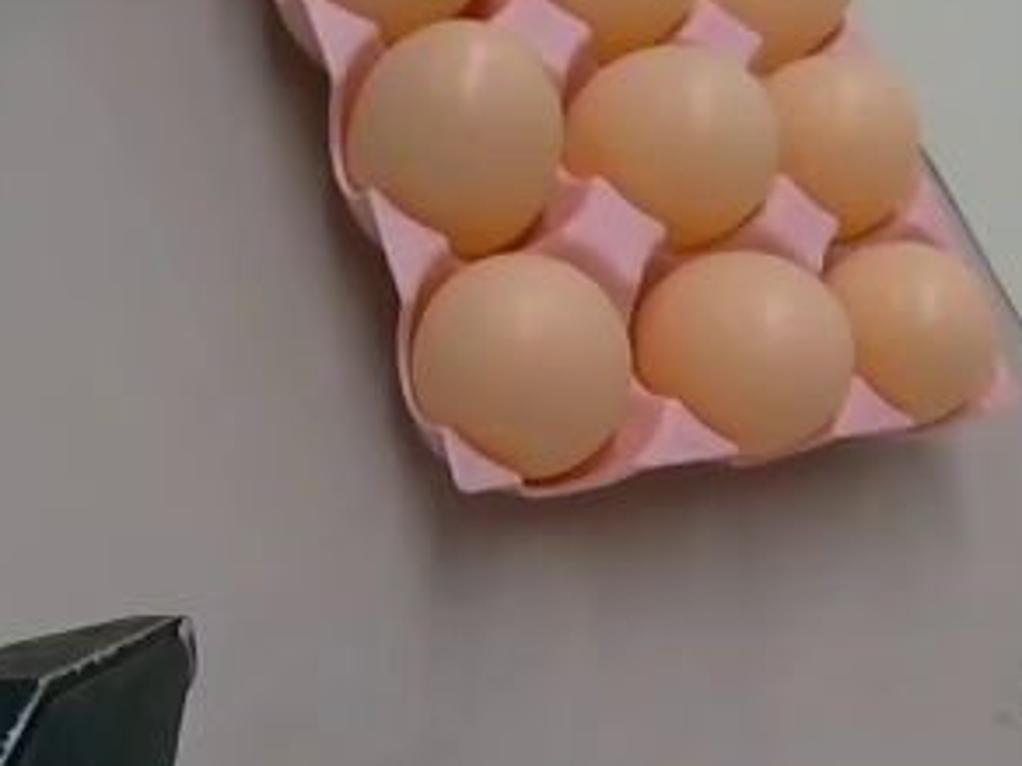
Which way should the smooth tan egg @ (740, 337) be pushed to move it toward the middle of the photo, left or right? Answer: left
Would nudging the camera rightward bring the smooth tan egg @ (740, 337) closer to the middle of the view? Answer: yes
